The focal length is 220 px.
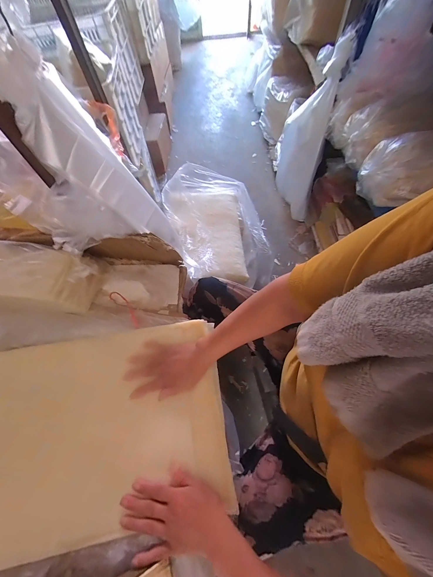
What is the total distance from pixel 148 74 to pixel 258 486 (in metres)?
2.02

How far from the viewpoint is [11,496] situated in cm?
36.1

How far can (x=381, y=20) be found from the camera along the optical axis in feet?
2.07

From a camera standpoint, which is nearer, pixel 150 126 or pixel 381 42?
pixel 381 42

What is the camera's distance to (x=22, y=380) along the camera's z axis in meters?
0.44

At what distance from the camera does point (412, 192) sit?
0.61 m

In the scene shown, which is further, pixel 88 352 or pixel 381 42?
pixel 381 42

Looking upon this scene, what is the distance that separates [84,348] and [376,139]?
98.8cm

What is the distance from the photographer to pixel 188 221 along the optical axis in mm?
957

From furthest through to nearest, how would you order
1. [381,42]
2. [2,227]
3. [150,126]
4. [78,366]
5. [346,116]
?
[150,126] → [346,116] → [381,42] → [2,227] → [78,366]

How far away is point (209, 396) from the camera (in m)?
0.43

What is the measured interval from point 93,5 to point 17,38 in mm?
1477

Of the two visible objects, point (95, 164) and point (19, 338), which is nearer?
point (95, 164)

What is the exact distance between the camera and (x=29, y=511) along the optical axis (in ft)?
1.15

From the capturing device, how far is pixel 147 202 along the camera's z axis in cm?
44.6

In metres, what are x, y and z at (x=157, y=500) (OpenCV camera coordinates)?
(-0.094, 0.339, 0.356)

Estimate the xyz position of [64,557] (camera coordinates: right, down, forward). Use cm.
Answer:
(-22.7, 40.3, 33.4)

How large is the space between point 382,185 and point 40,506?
3.383 feet

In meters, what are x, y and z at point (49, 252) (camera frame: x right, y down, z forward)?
(-0.356, -0.077, 0.476)

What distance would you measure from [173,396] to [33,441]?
0.838ft

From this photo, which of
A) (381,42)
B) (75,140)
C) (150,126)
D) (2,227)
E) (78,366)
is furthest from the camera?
(150,126)

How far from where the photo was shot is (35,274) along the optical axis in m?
0.44

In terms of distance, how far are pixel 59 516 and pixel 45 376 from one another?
0.23 metres
